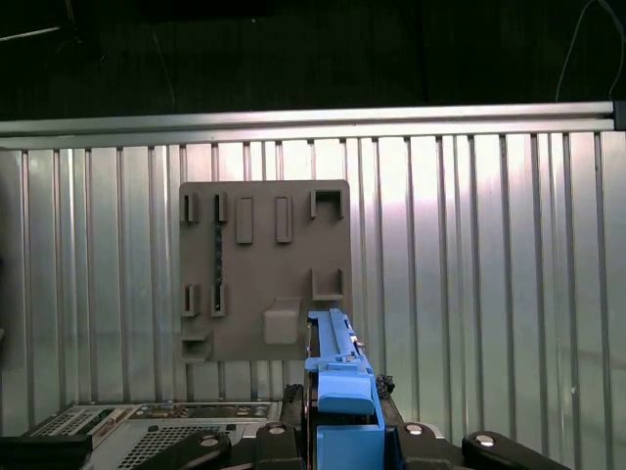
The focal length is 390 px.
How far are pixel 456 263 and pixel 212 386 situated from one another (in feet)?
1.096

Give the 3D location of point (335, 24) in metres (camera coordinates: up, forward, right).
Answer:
(0.707, 1.268, 0.072)

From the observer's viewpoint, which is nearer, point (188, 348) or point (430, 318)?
point (188, 348)

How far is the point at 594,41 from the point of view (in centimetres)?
129.2

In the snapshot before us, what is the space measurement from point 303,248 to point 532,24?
1332mm

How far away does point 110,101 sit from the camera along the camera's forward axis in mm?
1259

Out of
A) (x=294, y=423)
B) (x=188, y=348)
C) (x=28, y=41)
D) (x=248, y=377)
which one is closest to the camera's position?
(x=294, y=423)

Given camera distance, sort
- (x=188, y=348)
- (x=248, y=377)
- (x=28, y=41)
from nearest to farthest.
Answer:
1. (x=188, y=348)
2. (x=248, y=377)
3. (x=28, y=41)

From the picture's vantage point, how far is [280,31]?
1.266 metres

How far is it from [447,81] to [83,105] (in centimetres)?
120.0

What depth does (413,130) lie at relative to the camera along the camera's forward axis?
47.4 cm

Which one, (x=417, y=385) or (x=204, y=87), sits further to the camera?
(x=204, y=87)

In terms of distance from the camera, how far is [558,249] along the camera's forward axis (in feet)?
1.554

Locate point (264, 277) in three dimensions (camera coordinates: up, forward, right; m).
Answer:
(-0.046, 0.464, -0.058)

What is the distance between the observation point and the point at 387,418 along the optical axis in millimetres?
125

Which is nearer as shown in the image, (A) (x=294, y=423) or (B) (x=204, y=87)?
(A) (x=294, y=423)

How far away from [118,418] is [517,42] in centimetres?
151.1

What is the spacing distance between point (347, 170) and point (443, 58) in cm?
102.4

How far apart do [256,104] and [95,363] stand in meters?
0.988

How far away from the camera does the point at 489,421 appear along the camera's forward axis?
0.474 metres

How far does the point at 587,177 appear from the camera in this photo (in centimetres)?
47.4

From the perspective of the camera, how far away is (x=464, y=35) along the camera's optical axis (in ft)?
4.184

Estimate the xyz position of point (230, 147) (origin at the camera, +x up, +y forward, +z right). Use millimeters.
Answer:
(113, 474, -102)
